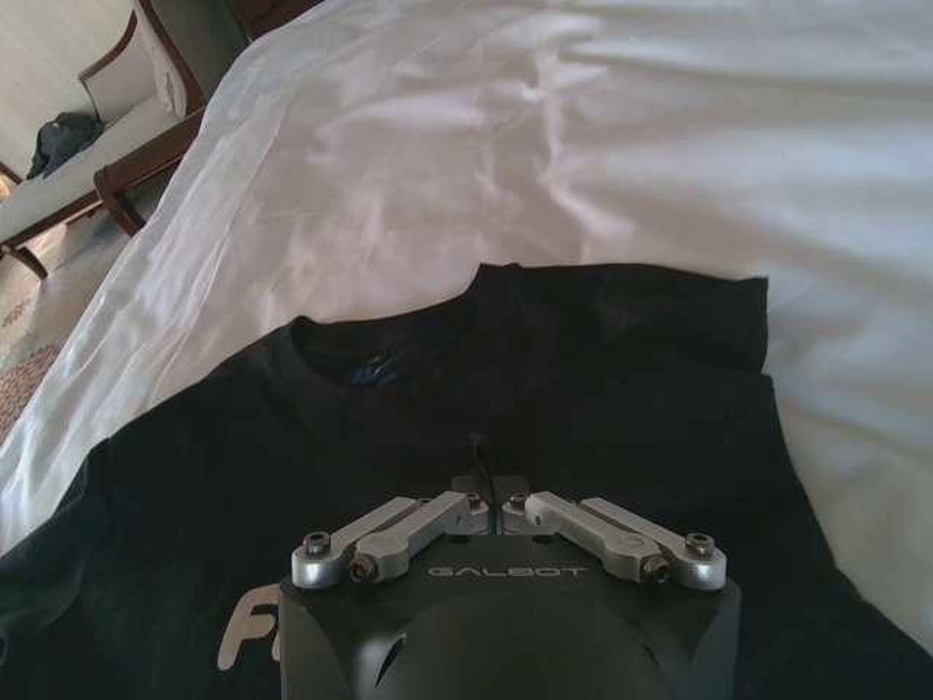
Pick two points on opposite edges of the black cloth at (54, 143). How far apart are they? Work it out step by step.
Real size ≈ 40.9 cm
Endpoints: (32, 160), (91, 117)
Apparent size = √((91 - 32)² + (160 - 117)²) = 73 px
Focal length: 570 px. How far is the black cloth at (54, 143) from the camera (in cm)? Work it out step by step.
Depth = focal length × real size / apparent size = 570 × 40.9 / 73 = 319.4 cm
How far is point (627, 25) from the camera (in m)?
0.507
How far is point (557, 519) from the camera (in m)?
0.157
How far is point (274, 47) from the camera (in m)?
1.164
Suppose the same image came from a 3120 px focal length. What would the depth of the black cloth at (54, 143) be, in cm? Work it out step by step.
Depth = focal length × real size / apparent size = 3120 × 40.9 / 73 = 1748.1 cm
